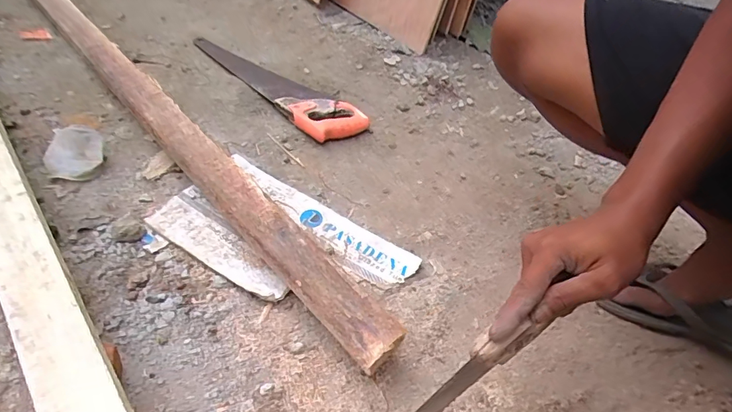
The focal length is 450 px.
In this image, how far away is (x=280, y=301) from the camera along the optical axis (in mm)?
569

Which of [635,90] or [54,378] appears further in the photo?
[635,90]

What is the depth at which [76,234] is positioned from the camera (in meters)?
0.624

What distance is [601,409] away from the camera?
0.497m

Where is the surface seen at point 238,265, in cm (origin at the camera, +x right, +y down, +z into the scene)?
(-16.9, 8.0, 59.1)

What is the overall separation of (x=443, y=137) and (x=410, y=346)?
1.458 feet

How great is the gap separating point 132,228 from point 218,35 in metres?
0.658

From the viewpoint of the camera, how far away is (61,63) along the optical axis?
0.960 metres

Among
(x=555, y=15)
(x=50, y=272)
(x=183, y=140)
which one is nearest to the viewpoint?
(x=50, y=272)

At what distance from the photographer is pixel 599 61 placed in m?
0.474

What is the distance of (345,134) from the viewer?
0.807m

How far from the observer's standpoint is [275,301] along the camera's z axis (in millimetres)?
564

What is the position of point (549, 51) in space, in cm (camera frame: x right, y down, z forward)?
(20.8, -17.5, 50.5)

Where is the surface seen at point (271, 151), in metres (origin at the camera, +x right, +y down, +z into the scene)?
(-0.166, -0.096, 0.779)

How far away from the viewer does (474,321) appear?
0.561 metres

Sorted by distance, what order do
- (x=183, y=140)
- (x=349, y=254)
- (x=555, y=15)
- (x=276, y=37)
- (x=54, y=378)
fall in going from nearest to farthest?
(x=54, y=378)
(x=555, y=15)
(x=349, y=254)
(x=183, y=140)
(x=276, y=37)

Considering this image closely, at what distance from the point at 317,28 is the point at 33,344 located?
3.069 feet

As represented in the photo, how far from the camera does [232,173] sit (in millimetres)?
635

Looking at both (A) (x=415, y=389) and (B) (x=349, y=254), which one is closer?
(A) (x=415, y=389)

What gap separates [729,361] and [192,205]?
0.755 meters

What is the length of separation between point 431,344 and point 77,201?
55.5cm

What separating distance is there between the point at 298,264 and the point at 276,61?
625 millimetres

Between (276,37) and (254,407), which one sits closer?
(254,407)
